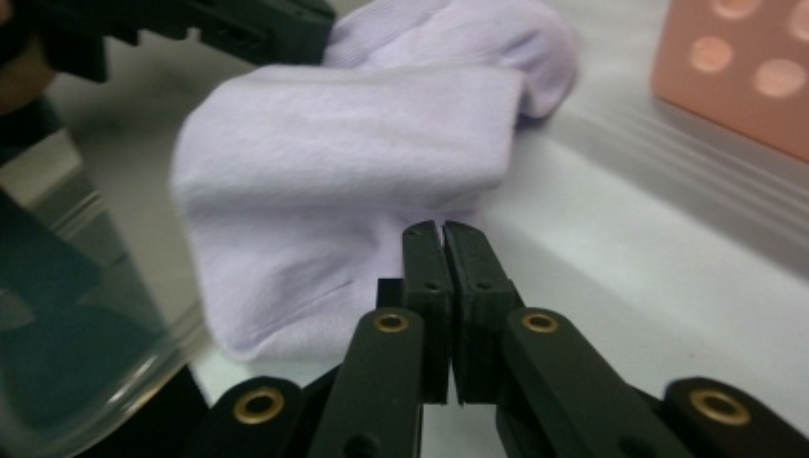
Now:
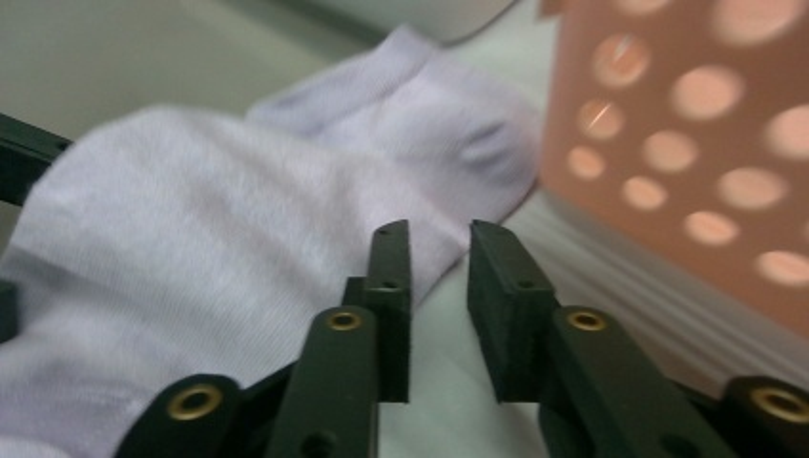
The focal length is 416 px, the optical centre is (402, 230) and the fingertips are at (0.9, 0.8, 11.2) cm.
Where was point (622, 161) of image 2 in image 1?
[756, 44]
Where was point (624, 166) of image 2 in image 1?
[757, 51]
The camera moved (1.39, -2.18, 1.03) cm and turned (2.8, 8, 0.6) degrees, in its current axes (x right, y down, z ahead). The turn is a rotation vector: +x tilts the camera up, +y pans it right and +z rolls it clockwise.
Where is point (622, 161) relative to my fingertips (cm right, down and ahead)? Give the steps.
In image 1: (756, 44)
Lens distortion: small
With the camera's turn undone = (756, 44) rotated by (-2.8, -8, -0.6) degrees = (659, 81)
Parallax in y = 81 - 161 = -80 px
Pixels from centre = 81 - 230 = -149 px
Depth = (focal length × move down - pixels from centre × move ahead) / parallax = (416 × (-2.18) - (-149) × 1.03) / (-80) = (-906.88 - (-153.47)) / (-80) = -753.41 / (-80) = 9.4 cm
Right of the camera = (x - centre x) × depth / focal length = (622 - 402) × 9.4 / 416 = 5.0 cm
Down from the camera = (y - centre y) × depth / focal length = (161 - 230) × 9.4 / 416 = -1.6 cm
From the fingertips = (right, down, depth) - fingertips = (5.0, -1.6, 9.4) - (0.9, 0.8, 11.2) = (4.1, -2.4, -1.8) cm
Between the fingers? no
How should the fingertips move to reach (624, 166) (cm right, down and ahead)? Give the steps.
In image 1: (757, 51)
Lens distortion: small
With the camera's turn undone = (757, 51) rotated by (-2.8, -8, -0.6) degrees = (660, 88)
Parallax in y = 88 - 166 = -78 px
Pixels from centre = 88 - 230 = -142 px
Depth = (focal length × move down - pixels from centre × move ahead) / parallax = (416 × (-2.18) - (-142) × 1.03) / (-78) = (-906.88 - (-146.26)) / (-78) = -760.62 / (-78) = 9.8 cm
Right of the camera = (x - centre x) × depth / focal length = (624 - 402) × 9.8 / 416 = 5.2 cm
Down from the camera = (y - centre y) × depth / focal length = (166 - 230) × 9.8 / 416 = -1.5 cm
From the fingertips = (right, down, depth) - fingertips = (5.2, -1.5, 9.8) - (0.9, 0.8, 11.2) = (4.3, -2.3, -1.4) cm
Between the fingers? no
